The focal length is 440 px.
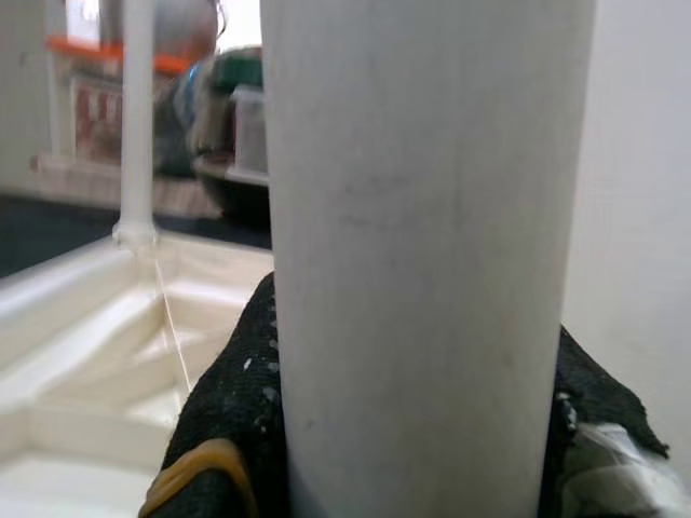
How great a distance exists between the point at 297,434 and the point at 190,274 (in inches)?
18.71

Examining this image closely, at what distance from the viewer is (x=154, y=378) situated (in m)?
0.305

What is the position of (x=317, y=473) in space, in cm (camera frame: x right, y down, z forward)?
(-0.4, 2.9, 5.7)

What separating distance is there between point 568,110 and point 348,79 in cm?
2.9

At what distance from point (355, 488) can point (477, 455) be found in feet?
0.053

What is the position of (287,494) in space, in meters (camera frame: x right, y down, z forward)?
(-0.008, 0.034, 0.062)

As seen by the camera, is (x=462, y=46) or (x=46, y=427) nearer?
(x=462, y=46)

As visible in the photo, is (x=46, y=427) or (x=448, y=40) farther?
(x=46, y=427)

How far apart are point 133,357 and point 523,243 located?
0.338 meters

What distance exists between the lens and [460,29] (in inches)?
1.94

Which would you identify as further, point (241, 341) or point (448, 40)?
point (241, 341)

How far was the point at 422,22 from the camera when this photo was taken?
0.050 m

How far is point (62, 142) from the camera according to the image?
1006 mm

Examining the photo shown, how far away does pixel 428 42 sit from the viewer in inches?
1.95

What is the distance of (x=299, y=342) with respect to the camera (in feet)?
0.186

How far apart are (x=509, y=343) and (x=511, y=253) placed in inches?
0.49

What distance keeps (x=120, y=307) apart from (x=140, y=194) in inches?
5.82

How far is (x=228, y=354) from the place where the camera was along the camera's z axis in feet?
0.223

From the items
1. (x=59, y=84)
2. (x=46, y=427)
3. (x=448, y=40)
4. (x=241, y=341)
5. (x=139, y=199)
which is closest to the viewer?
(x=448, y=40)

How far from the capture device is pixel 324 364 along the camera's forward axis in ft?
0.181

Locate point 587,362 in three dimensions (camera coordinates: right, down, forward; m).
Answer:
(0.039, 0.017, 0.069)

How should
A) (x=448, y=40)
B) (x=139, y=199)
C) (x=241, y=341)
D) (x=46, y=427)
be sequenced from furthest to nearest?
(x=139, y=199) > (x=46, y=427) > (x=241, y=341) > (x=448, y=40)

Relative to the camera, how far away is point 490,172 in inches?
2.13
